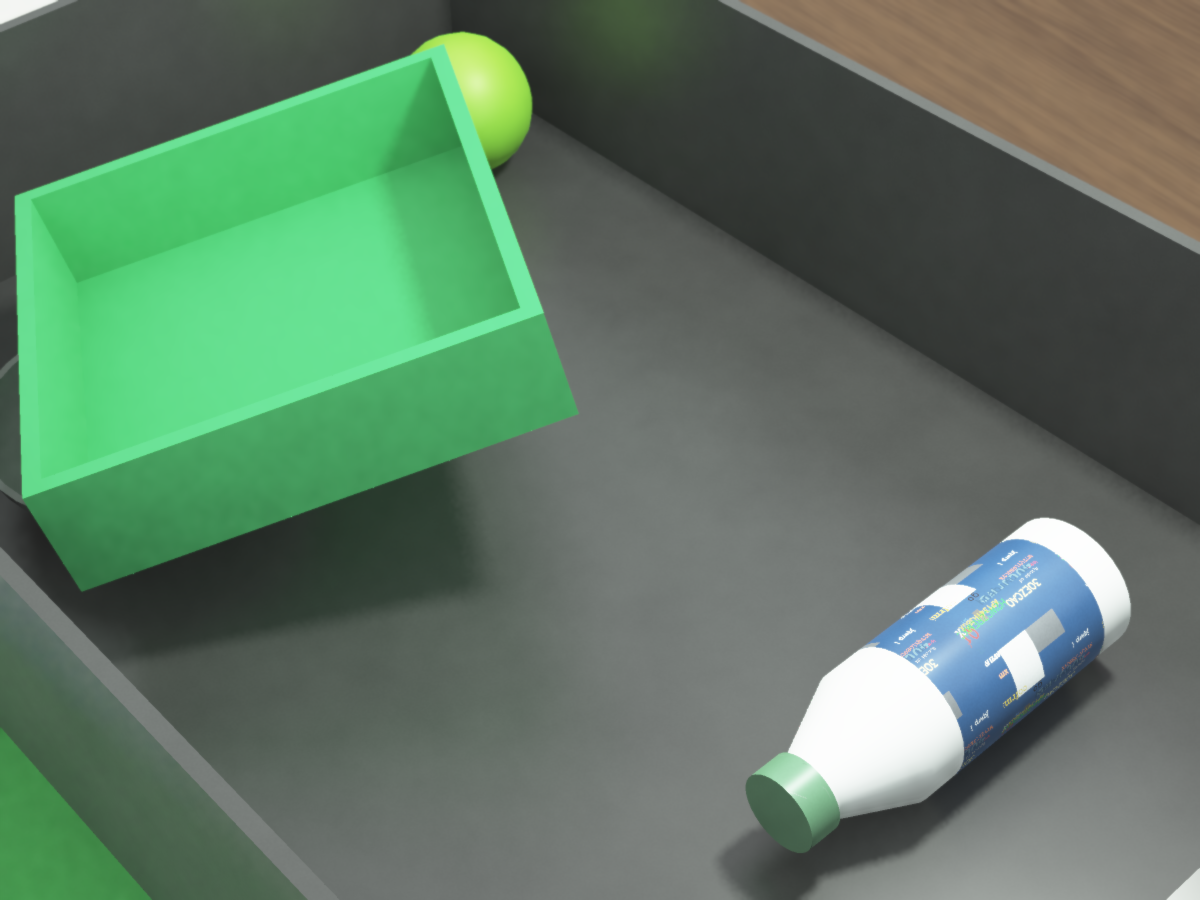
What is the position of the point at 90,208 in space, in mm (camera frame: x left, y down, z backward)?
(209, -99, -812)

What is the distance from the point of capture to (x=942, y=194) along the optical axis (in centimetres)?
79.0

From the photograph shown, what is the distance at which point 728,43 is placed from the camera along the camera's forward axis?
0.847 meters

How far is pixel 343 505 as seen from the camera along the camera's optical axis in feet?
2.577

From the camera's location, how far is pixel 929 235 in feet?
2.651

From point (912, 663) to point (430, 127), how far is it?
1.050 ft

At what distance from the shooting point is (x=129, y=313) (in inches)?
31.77

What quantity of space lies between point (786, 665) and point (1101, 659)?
0.376 ft

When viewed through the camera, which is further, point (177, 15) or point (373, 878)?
point (177, 15)

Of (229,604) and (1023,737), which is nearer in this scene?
(1023,737)

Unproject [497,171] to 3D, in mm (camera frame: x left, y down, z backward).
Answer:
(49, -134, -952)

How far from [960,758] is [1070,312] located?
203 mm

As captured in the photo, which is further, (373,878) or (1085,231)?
(1085,231)

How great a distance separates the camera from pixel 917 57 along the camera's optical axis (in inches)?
82.62

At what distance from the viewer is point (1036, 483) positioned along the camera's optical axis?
78.8 centimetres

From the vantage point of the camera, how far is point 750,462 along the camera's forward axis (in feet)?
2.623

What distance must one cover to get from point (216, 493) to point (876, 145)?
30.8 cm
